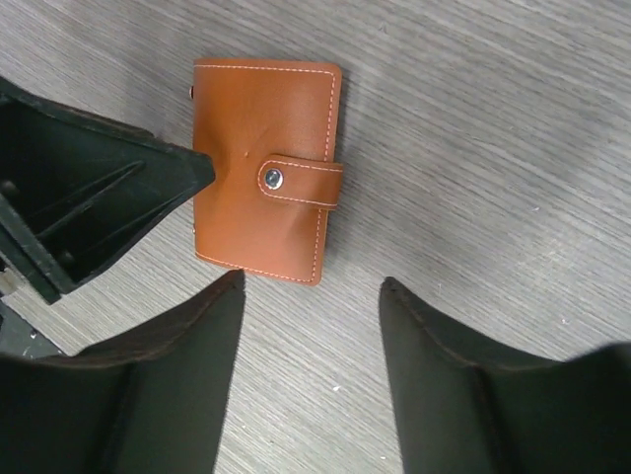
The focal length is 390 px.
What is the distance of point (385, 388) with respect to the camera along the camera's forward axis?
0.697 ft

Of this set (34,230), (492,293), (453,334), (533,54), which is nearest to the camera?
(453,334)

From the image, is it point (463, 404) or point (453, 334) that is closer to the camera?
point (463, 404)

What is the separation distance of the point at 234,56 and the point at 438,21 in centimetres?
9.9

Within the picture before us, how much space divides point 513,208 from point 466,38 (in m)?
0.07

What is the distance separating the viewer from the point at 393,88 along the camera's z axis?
0.568ft

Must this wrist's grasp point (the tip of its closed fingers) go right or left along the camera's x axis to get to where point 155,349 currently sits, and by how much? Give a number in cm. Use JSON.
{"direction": "left", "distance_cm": 3.0}

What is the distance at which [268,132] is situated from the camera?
18.0 centimetres

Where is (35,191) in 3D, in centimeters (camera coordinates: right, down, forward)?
(-9.6, -1.5, 12.9)

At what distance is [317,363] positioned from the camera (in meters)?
0.22

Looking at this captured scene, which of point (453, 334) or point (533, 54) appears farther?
point (533, 54)

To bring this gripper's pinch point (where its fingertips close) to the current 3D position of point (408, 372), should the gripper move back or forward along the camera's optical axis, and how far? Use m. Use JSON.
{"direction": "back", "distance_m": 0.047}

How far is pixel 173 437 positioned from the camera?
0.257 feet

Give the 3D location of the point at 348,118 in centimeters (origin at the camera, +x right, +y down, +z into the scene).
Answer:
(1.5, -5.6, 18.4)

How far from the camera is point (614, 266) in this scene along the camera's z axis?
160 mm

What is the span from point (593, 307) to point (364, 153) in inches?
4.80

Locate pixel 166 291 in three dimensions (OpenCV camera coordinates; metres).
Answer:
(-0.098, 0.036, 0.250)

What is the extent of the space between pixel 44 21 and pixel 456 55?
0.786ft

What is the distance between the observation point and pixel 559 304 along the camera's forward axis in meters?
0.17

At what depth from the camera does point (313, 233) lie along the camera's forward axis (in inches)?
7.38

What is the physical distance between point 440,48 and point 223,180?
0.12m

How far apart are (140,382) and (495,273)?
0.16 m

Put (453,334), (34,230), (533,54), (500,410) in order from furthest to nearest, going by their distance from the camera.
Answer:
(533,54) > (34,230) > (453,334) > (500,410)

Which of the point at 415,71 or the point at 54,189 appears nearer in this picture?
the point at 54,189

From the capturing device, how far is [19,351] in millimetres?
322

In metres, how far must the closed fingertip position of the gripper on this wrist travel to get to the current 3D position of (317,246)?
0.04

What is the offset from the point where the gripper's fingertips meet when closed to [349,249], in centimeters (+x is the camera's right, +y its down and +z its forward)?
(2.0, -1.1, 5.0)
